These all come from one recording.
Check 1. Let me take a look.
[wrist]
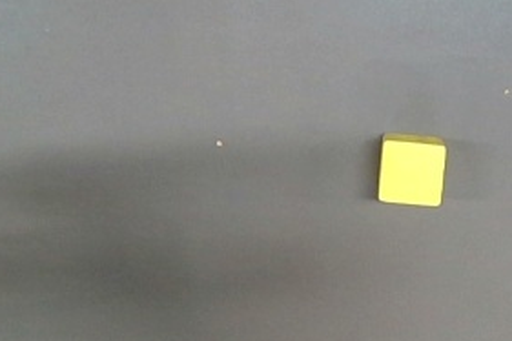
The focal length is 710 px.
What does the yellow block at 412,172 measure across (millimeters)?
Approx. 55 millimetres.

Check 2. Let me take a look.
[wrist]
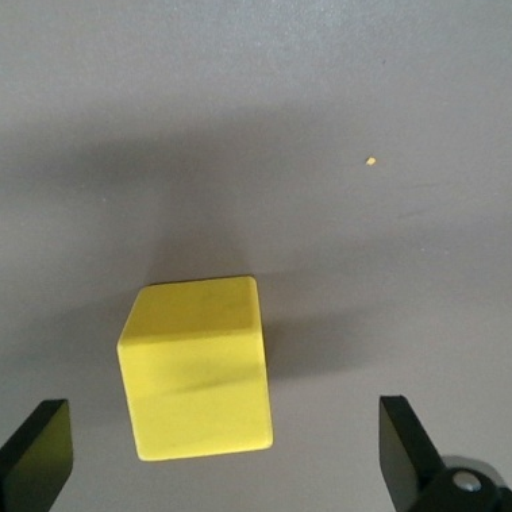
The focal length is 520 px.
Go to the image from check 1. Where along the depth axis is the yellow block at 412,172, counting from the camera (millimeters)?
Approx. 561 millimetres.

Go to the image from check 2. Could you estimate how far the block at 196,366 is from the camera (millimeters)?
Approx. 186 millimetres.

